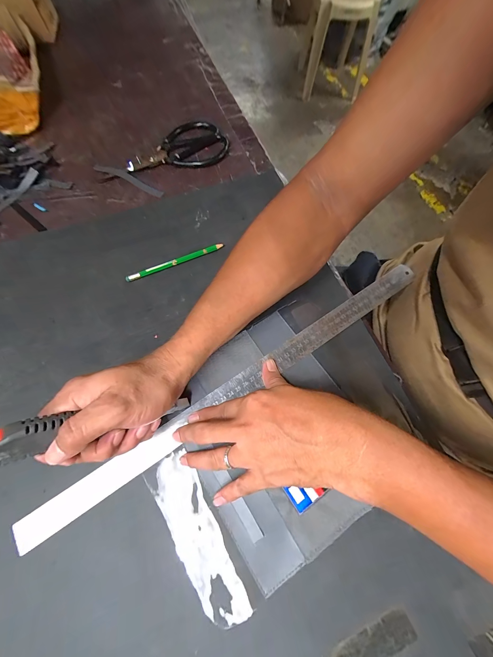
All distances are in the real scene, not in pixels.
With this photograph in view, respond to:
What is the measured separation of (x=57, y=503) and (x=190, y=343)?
20.7 cm

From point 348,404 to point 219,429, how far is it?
112 mm

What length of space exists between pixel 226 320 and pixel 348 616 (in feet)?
0.920

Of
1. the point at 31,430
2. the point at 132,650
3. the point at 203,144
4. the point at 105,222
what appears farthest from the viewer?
the point at 203,144

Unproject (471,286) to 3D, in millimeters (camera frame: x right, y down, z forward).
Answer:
(208, -39, 244)

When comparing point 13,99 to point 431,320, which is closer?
point 431,320

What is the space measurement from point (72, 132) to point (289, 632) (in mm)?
773

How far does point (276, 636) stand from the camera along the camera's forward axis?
0.223 m

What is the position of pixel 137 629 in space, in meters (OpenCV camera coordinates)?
(-0.093, 0.256, 0.224)

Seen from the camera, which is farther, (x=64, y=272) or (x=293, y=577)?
(x=64, y=272)

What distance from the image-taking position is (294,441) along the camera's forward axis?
0.202m

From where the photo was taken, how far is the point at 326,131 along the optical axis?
1765mm

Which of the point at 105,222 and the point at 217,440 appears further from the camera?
the point at 105,222

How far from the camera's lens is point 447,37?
165 mm

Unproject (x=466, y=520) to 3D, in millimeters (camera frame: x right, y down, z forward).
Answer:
(137, 120, 164)

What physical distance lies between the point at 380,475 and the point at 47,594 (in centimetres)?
30.6

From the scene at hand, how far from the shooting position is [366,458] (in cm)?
18.1

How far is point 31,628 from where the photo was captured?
0.225 meters

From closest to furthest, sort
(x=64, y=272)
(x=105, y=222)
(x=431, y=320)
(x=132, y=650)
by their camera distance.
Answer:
(x=132, y=650), (x=431, y=320), (x=64, y=272), (x=105, y=222)

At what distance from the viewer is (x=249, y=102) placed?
5.960ft

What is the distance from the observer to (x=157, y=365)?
23.9 cm

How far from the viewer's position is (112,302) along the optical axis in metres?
0.352

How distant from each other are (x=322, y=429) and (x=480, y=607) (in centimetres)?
22.4
